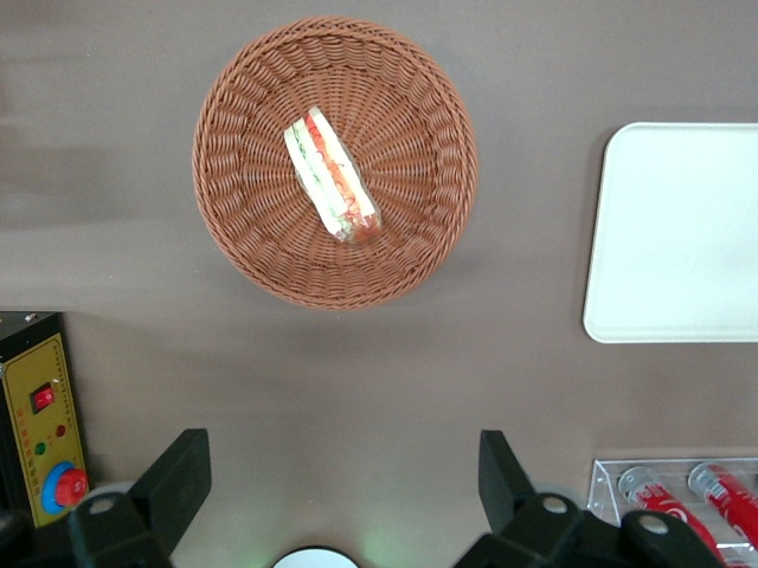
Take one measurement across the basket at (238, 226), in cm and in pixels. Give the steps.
Real size ≈ 29.0 cm
Edge pixels: (192, 163), (476, 163)
Size in the image = 476 − 192 = 284 px
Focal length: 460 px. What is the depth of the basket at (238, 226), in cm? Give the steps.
Distance = focal length × real size / size in the image = 460 × 29.0 / 284 = 47.0 cm
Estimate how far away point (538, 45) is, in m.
0.50
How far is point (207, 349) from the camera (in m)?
0.58
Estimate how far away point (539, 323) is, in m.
0.59
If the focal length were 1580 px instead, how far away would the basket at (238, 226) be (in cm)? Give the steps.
Distance = focal length × real size / size in the image = 1580 × 29.0 / 284 = 161.3 cm
